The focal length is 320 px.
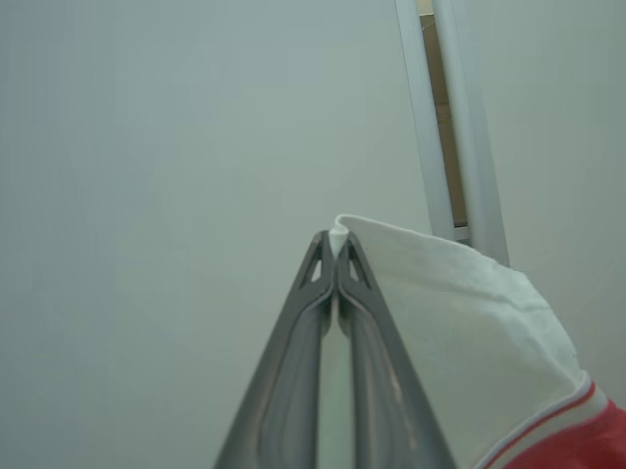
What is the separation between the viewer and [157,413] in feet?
1.18

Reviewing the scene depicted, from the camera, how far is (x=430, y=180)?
37.8 centimetres

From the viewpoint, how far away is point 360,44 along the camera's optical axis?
15.12 inches

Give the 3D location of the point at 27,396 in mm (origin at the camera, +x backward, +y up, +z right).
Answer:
(-356, -182, -319)

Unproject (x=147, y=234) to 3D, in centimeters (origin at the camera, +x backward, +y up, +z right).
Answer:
(-36.7, 0.0, -18.8)

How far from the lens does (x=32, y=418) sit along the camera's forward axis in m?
0.35

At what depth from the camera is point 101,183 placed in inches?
14.49

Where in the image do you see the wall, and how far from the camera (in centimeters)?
(102, 163), 36.9 centimeters

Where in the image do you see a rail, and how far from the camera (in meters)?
[467, 129], 0.378 meters

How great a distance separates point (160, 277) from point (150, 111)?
0.19m

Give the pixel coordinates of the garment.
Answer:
(480, 326)

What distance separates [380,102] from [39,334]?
0.47m

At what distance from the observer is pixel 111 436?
0.36 meters

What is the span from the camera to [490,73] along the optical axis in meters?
0.38

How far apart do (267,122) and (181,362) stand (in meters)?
0.29

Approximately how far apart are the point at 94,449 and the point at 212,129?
385 mm

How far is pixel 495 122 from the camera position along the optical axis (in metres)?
0.38
